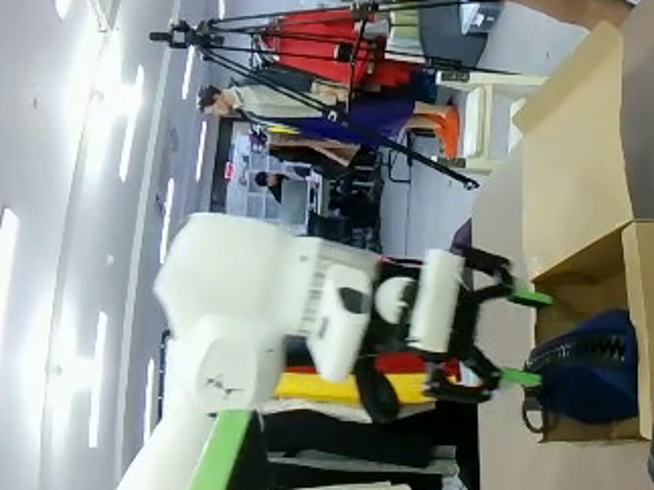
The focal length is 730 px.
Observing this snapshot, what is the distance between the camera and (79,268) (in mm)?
4889

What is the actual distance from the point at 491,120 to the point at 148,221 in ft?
10.750

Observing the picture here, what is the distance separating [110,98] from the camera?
5.210 meters

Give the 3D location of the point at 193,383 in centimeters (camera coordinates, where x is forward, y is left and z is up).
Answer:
(61.9, 11.7, -11.9)

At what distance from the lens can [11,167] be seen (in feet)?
11.549

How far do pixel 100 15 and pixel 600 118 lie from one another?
462.0 cm

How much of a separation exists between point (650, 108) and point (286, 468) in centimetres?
173.7

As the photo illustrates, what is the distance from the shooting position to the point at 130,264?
18.603 ft

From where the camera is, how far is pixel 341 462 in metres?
2.113

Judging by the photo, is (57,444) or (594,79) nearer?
(594,79)

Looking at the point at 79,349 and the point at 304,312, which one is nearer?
the point at 304,312

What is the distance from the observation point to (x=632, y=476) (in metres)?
0.687

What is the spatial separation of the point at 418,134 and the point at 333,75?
2.863ft

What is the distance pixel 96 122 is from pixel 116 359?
6.531 ft

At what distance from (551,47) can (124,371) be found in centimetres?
445.0

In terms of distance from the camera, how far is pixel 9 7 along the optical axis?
3.183 metres

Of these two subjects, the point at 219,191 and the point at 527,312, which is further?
the point at 219,191

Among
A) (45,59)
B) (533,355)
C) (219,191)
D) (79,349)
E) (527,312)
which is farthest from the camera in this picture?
(219,191)

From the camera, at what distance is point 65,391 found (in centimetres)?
461.5

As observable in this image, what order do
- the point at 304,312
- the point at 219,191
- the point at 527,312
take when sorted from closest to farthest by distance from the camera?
1. the point at 304,312
2. the point at 527,312
3. the point at 219,191

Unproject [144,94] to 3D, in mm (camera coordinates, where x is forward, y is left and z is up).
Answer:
(5480, 1426, 1135)

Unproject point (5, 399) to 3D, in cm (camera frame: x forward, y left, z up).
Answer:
(355.8, 170.4, -81.0)

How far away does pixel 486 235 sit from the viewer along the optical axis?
4.030ft
